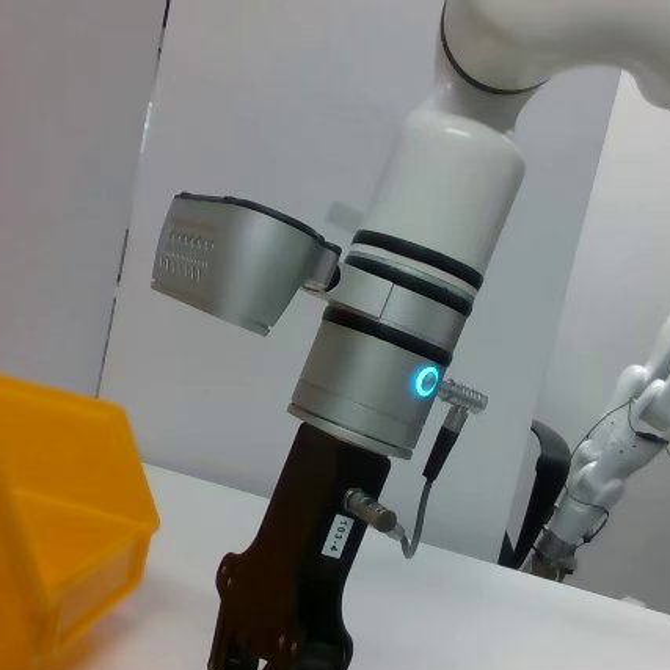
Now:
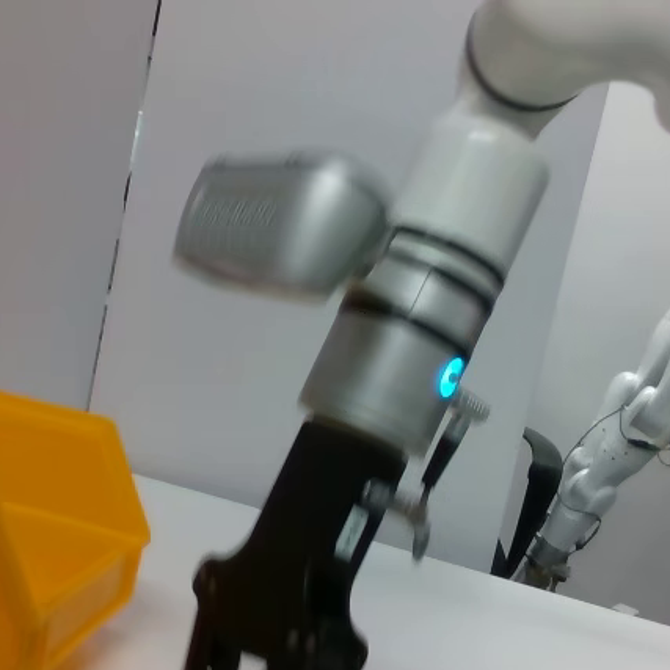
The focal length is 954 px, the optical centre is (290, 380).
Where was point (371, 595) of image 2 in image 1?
[376, 586]
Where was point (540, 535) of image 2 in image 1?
[547, 528]
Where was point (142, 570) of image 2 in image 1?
[150, 557]
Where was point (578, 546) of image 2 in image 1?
[585, 539]
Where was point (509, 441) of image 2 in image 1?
[516, 434]
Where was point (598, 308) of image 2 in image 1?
[607, 301]
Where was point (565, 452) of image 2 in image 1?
[573, 445]
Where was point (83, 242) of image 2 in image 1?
[93, 231]
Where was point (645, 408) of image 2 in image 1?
[654, 401]
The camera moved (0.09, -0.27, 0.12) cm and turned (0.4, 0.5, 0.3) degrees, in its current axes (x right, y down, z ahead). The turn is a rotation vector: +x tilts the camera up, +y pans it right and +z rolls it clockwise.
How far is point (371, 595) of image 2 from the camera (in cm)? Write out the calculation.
Match in image 1: (376, 586)
Lens distortion: small
Without the rotation = (376, 586) rotated by (-0.4, -0.5, -0.3) degrees = (369, 592)
Parallax in y = 592 − 595 = -3 px, too small to triangulate
Depth by eye ≈ 69.9 cm
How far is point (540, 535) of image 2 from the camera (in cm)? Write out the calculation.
Match in image 1: (547, 528)
Lens distortion: small
Without the rotation = (547, 528) rotated by (-0.4, -0.5, -0.3) degrees = (539, 533)
Parallax in y = 533 − 535 = -2 px, too small to triangulate
Depth by eye ≈ 201.6 cm
